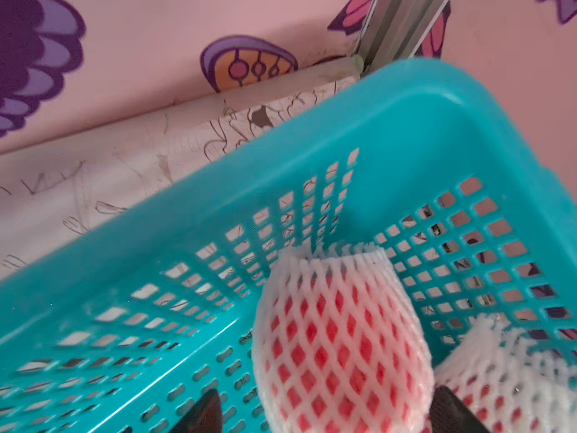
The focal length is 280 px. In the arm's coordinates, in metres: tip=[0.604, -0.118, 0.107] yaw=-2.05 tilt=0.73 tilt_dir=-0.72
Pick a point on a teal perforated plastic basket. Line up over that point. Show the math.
Teal perforated plastic basket: at (79, 356)
Going straight down, the gripper lands at: (324, 400)
Gap right in the image ≈ -0.080 m
Gap up in the image ≈ 0.015 m
Image right, in the arm's axes = (cos(yaw), sin(yaw)) = (cos(-2.05), sin(-2.05)) = (-0.461, -0.887)
Image up, in the arm's axes = (-sin(yaw), cos(yaw)) = (0.887, -0.461)
Move = gap right × image right + gap up × image up = -0.080 × (-0.461, -0.887) + 0.015 × (0.887, -0.461) = (0.050, 0.064) m
New position = tip + move = (0.604, -0.118) + (0.050, 0.064) = (0.654, -0.054) m
Distance to move = √(0.050² + 0.064²) = 0.081 m
Already lined up (within 0.02 m)? 0.081 ≥ 0.02, so no
